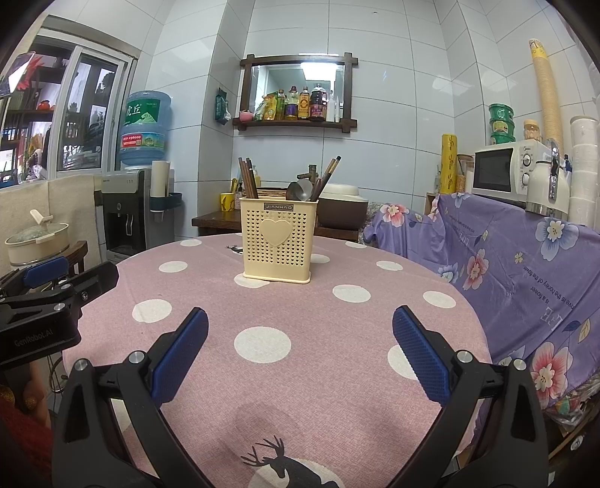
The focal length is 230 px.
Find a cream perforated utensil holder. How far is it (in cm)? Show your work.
Position in the image: (278, 229)
Endpoints: (242, 236), (312, 243)
Span in pixels = sqrt((312 - 242)^2 + (243 - 236)^2) = 70 px
Actual span ≈ 13.1 cm
Depth = focal length * actual span / span in pixels = 230 * 13.1 / 70 = 43.0 cm
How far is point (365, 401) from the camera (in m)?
0.177
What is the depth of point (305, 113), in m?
1.217
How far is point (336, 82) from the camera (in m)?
1.221
